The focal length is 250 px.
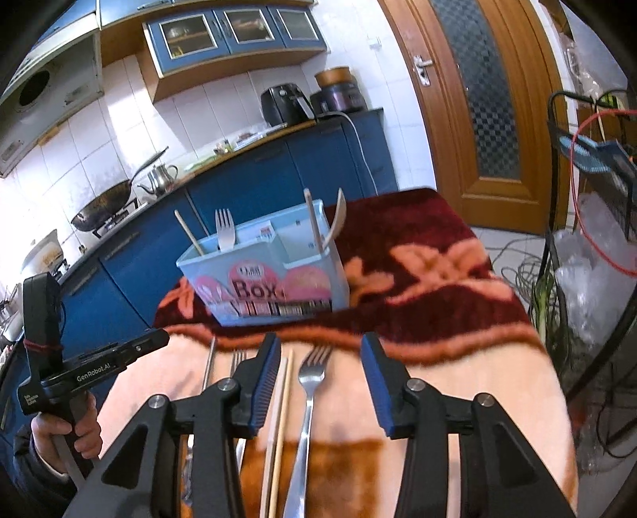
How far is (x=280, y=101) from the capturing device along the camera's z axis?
40.12 inches

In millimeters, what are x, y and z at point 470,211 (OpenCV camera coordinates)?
(888, -382, 1198)

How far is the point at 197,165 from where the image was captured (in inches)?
39.74

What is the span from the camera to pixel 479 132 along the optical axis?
893mm

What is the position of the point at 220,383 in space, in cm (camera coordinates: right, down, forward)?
(-3.6, 3.9, 7.8)

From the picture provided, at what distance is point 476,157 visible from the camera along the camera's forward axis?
99.2 centimetres

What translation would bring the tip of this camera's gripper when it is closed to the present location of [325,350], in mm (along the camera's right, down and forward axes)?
(5, 33, 96)

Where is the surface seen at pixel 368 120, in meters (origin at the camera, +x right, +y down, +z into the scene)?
(0.291, -0.916, 1.207)

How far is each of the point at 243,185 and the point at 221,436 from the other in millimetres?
914

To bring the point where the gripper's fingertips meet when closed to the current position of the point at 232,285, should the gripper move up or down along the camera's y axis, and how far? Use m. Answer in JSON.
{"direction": "up", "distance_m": 0.027}

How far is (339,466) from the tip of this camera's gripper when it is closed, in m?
0.100

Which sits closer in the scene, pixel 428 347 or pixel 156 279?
pixel 428 347

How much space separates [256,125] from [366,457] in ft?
5.231

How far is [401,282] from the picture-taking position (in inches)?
11.31

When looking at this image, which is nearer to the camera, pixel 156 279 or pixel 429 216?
pixel 429 216

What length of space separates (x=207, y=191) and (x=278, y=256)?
2.239 ft

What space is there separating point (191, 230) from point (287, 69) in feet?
4.624

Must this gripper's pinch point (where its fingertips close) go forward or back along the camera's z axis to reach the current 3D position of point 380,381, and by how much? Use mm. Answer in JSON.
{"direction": "back", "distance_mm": 44}

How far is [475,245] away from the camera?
10.65 inches

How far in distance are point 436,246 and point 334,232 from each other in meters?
0.153

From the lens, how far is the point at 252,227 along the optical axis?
28.7 cm

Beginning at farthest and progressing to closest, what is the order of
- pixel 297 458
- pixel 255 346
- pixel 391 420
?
1. pixel 255 346
2. pixel 297 458
3. pixel 391 420

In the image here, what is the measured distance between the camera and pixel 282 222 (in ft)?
0.912

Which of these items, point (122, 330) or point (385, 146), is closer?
point (122, 330)

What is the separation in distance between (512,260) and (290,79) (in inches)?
70.37

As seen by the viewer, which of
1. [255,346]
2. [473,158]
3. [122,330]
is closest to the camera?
[255,346]

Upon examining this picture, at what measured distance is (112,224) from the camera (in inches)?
27.14
